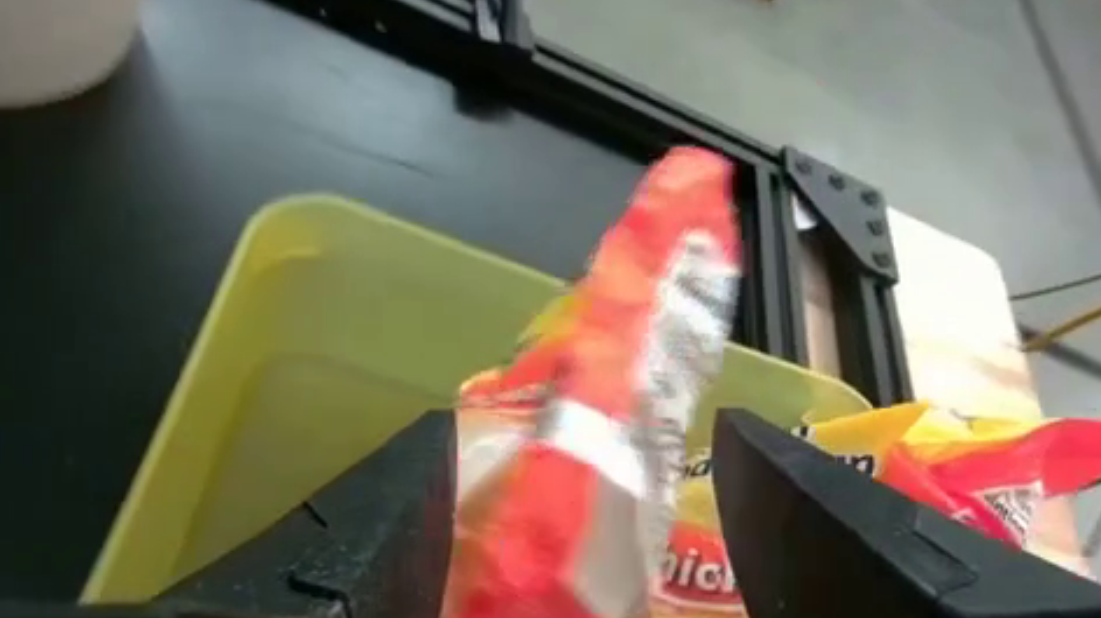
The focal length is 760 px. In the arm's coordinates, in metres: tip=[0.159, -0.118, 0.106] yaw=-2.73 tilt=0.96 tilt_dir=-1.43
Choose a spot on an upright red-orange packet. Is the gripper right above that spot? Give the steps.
Upright red-orange packet: at (605, 465)
Spot straight below the gripper: (594, 457)
Gap right in the image ~ 0.002 m
Gap up in the image ~ -0.001 m
Image right, in the arm's axes = (cos(yaw), sin(yaw)) = (cos(-2.73), sin(-2.73)) = (-0.916, -0.400)
Image up, in the arm's axes = (-sin(yaw), cos(yaw)) = (0.400, -0.916)
Move = gap right * image right + gap up * image up = 0.002 * (-0.916, -0.400) + (-0.001) * (0.400, -0.916) = (-0.002, 0.000) m
Target = tip + move = (0.159, -0.118) + (-0.002, 0.000) = (0.157, -0.118) m
Length of the move = sqrt((-0.002)**2 + 0.000**2) = 0.002 m
Lined up (within 0.02 m)? 0.002 < 0.02, so yes
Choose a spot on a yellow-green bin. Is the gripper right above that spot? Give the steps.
Yellow-green bin: at (278, 348)
Spot straight below the gripper: (594, 457)
Gap right in the image ~ -0.047 m
Gap up in the image ~ 0.068 m
Image right, in the arm's axes = (cos(yaw), sin(yaw)) = (cos(-2.73), sin(-2.73)) = (-0.916, -0.400)
Image up, in the arm's axes = (-sin(yaw), cos(yaw)) = (0.400, -0.916)
Move = gap right * image right + gap up * image up = -0.047 * (-0.916, -0.400) + 0.068 * (0.400, -0.916) = (0.070, -0.043) m
Target = tip + move = (0.159, -0.118) + (0.070, -0.043) = (0.229, -0.161) m
Length of the move = sqrt(0.070**2 + (-0.043)**2) = 0.082 m
Lined up (within 0.02 m)? 0.082 >= 0.02, so no
